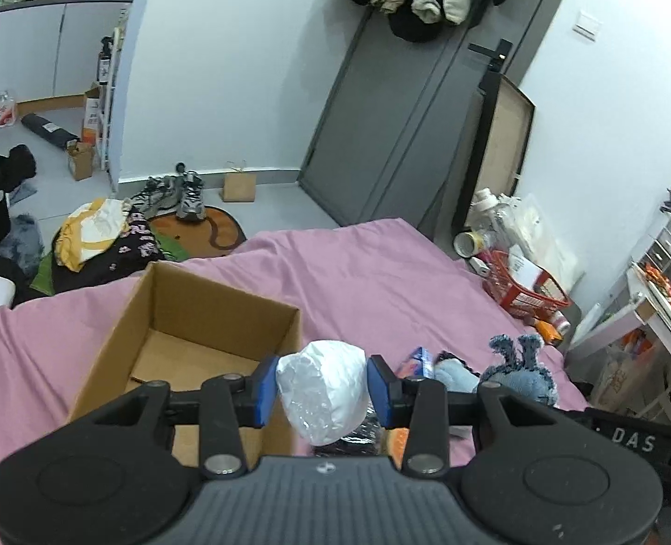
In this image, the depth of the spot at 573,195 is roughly 84.1 centimeters.
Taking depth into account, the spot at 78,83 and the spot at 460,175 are 220.8 centimeters apart.
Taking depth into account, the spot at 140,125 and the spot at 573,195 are 143.7 centimeters apart.
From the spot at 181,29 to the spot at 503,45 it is 105.6 centimeters.
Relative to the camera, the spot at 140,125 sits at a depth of 100.3 centimeters.
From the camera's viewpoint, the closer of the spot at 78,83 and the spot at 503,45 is the spot at 503,45.
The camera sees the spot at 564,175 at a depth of 84.9 centimeters.
